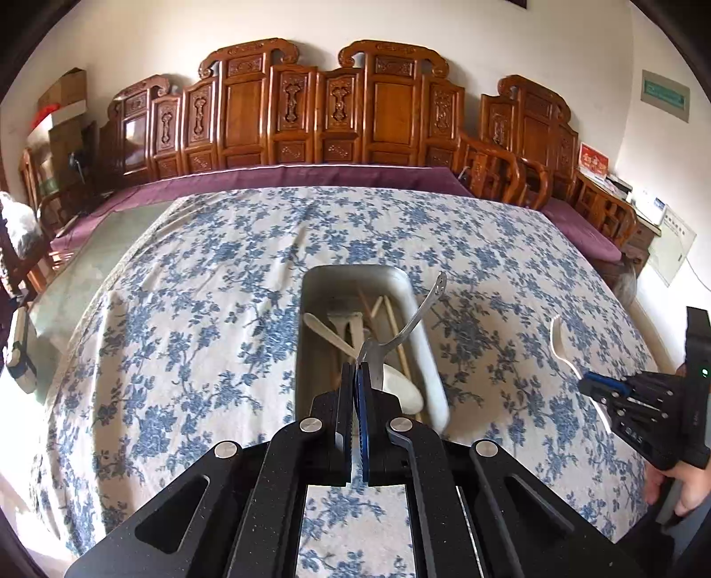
Of point (514, 120) and point (351, 328), the one farther from the camera is point (514, 120).
In the comparison between point (349, 111) and point (521, 389), the closer to the camera is point (521, 389).
Looking at point (345, 495) and point (182, 294), the camera sits closer to point (345, 495).
The camera depth at point (354, 524) is 17 cm.
